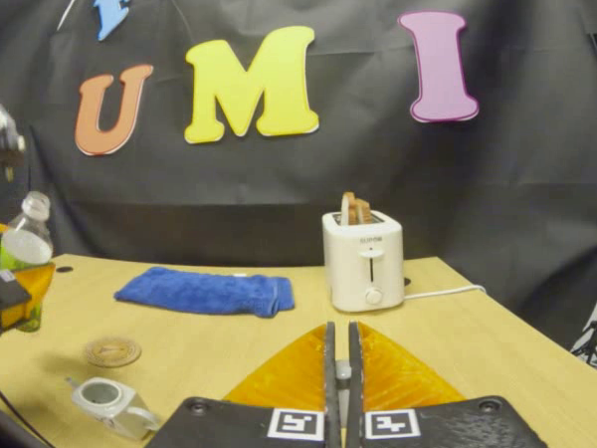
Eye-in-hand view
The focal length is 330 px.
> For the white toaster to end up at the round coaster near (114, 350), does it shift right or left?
Left
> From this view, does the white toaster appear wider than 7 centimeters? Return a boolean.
True
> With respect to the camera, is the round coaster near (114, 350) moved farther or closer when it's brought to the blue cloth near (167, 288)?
Farther
